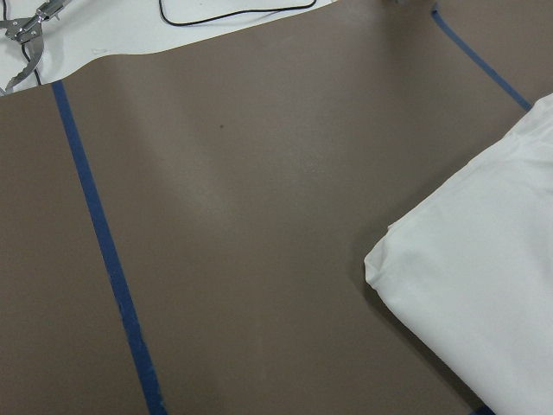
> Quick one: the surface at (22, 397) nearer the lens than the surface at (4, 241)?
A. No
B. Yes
B
